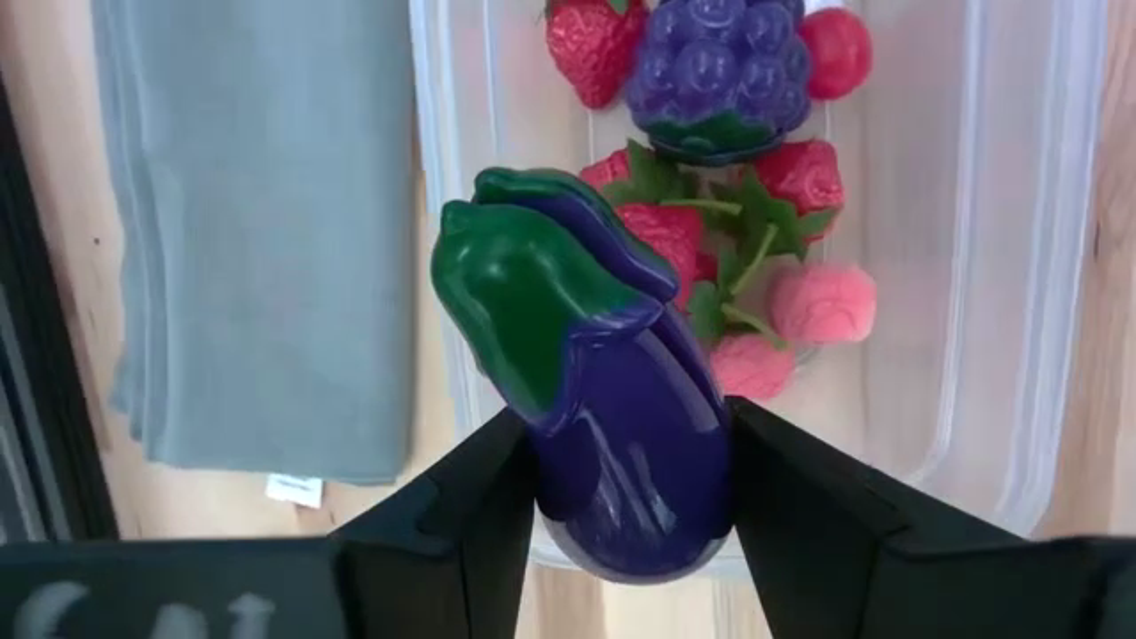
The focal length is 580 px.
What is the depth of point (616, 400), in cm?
8.2
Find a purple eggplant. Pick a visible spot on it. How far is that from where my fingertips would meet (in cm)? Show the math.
Where the fingertips would meet: pixel (627, 426), depth ≈ 11.0 cm
Purple eggplant: pixel (593, 380), depth ≈ 8.1 cm
Ahead = object depth - fingertip depth = 8.1 - 11.0 = -2.9 cm
Right of the fingertips ≈ -0.7 cm
Down from the fingertips ≈ -1.1 cm
Total distance = sqrt(ahead^2 + right^2 + down^2) = sqrt((-2.9)^2 + (-0.7)^2 + (-1.1)^2) = 3.2 cm
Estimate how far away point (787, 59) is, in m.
0.144
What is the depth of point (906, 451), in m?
0.198
